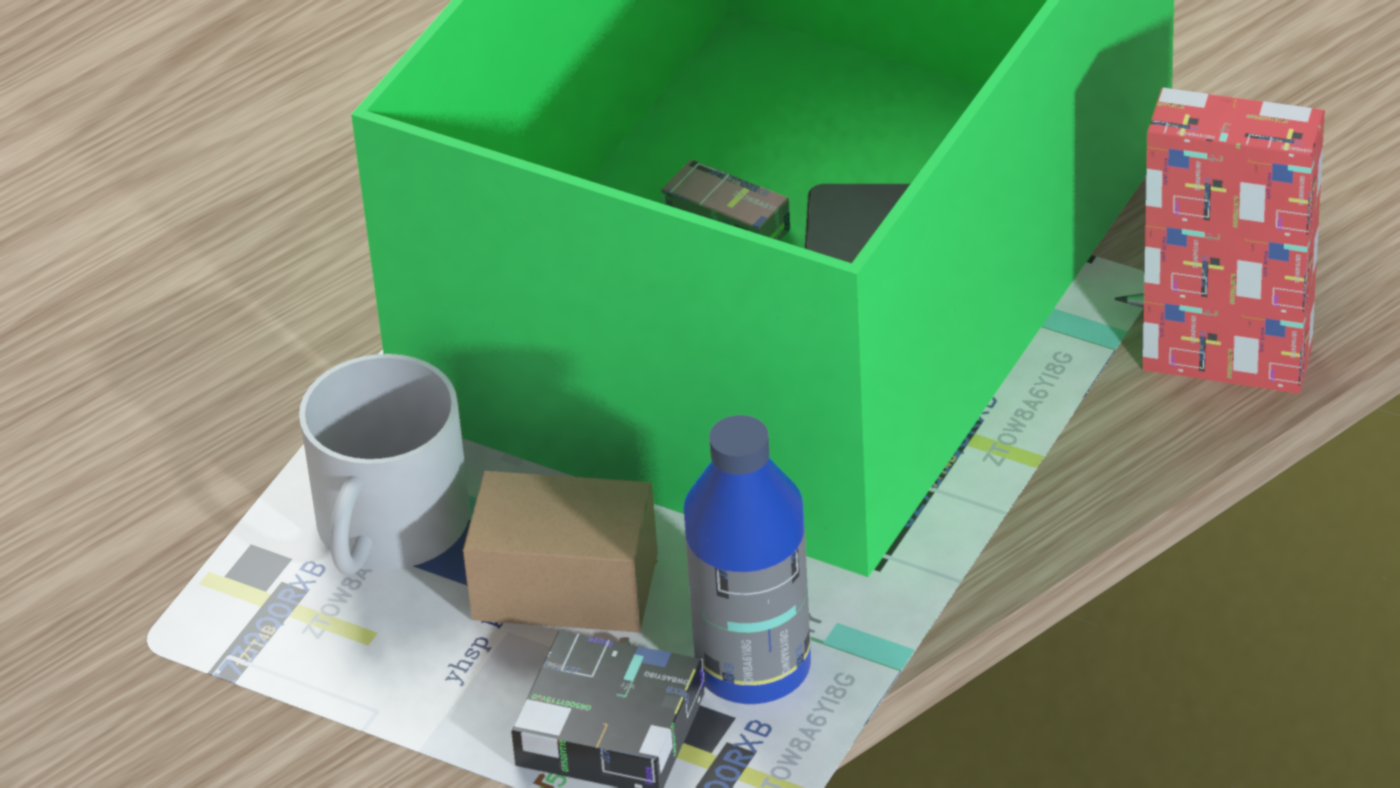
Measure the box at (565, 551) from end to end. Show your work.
True size: about 10.5 cm
Opposite edges: (465, 544), (656, 558)
Apparent size = sqrt((656 - 465)^2 + (558 - 544)^2) = 192 px
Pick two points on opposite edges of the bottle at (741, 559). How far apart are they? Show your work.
True size: about 6.1 cm
Opposite edges: (687, 563), (805, 555)
Apparent size = sqrt((805 - 687)^2 + (563 - 555)^2) = 118 px
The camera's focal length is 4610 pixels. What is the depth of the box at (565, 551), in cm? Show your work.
Depth = focal length * true size / apparent size = 4610 * 10.5 / 192 = 252.1 cm
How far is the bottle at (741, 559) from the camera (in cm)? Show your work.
Depth = focal length * true size / apparent size = 4610 * 6.1 / 118 = 238.3 cm
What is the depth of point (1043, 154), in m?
2.53
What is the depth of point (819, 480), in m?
2.45
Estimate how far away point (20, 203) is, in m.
2.74
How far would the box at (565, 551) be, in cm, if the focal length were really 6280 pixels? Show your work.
Depth = focal length * true size / apparent size = 6280 * 10.5 / 192 = 343.4 cm
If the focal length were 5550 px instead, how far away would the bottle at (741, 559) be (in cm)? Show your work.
Depth = focal length * true size / apparent size = 5550 * 6.1 / 118 = 286.9 cm
